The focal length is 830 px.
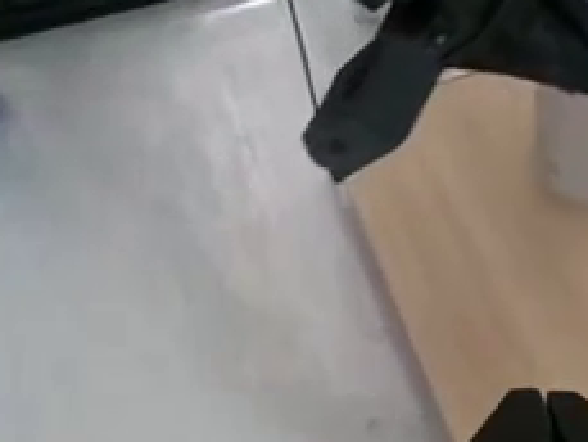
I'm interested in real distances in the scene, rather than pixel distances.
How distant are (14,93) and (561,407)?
58.6 centimetres

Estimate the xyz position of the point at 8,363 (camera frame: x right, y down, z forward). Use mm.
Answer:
(-145, 76, 469)

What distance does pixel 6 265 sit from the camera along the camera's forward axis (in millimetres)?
517

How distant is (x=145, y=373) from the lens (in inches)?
17.52

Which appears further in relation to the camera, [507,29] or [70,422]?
[70,422]

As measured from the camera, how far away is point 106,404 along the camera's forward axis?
0.438 metres

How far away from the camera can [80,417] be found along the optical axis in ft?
1.428

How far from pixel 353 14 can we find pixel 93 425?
0.348 metres

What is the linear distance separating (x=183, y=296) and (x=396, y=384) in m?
0.133

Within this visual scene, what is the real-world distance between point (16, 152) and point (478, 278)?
33.4 cm

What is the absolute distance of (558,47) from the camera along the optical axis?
309 mm

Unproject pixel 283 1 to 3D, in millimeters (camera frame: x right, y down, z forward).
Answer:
(-4, -162, 648)

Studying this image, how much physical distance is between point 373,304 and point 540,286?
102 mm

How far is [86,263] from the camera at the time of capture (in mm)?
507

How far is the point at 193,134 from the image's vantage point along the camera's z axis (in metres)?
0.564

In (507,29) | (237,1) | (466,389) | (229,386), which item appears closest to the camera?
(507,29)

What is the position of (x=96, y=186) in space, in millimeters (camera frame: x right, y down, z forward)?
(-117, -20, 549)

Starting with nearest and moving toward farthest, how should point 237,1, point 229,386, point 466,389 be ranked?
point 466,389 → point 229,386 → point 237,1

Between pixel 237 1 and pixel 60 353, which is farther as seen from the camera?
pixel 237 1

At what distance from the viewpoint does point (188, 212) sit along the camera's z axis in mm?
518

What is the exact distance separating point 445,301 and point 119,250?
21.2 centimetres

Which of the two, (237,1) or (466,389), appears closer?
(466,389)

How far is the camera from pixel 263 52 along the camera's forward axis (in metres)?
0.611
